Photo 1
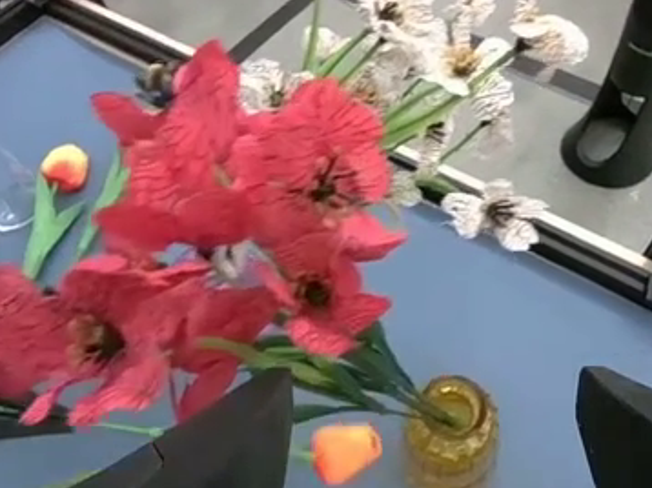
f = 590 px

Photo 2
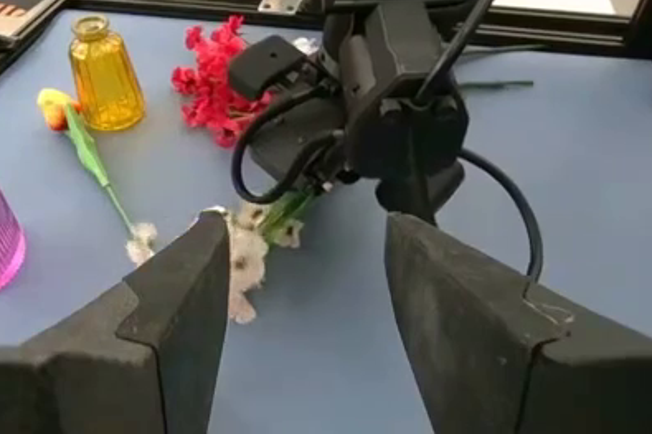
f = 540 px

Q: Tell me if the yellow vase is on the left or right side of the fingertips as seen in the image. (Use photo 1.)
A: right
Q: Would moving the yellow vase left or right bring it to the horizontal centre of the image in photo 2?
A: right
